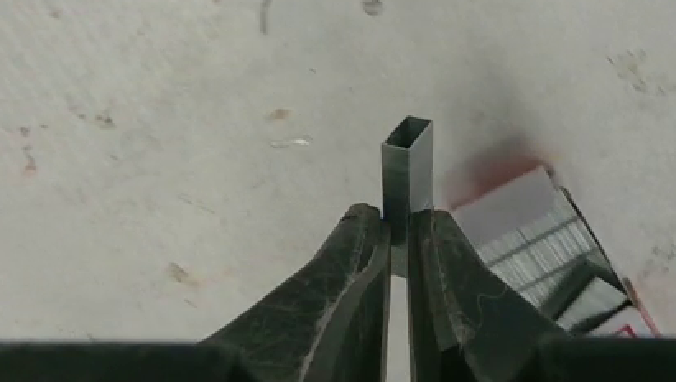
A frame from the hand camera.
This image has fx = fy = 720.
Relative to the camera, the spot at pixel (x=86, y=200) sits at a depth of 23.2 centimeters.
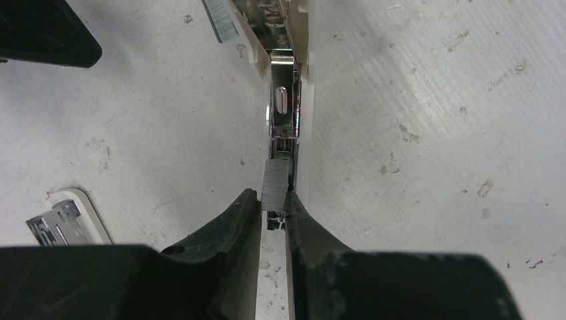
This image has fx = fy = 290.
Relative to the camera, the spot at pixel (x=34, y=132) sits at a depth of 20.5 centimeters.
